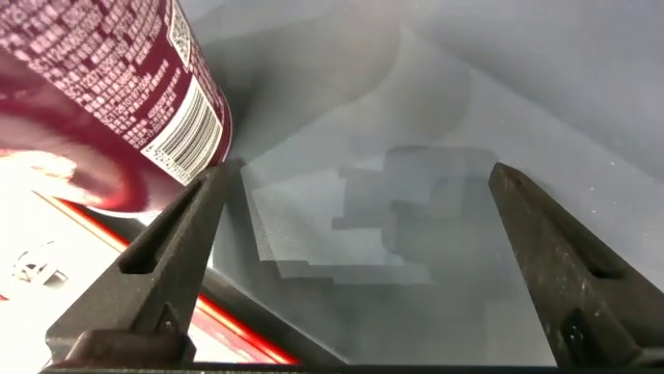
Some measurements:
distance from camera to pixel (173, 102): 92 mm
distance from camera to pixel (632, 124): 158 mm
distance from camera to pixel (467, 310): 129 mm
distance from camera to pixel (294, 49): 153 mm
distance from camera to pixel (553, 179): 147 mm
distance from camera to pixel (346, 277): 128 mm
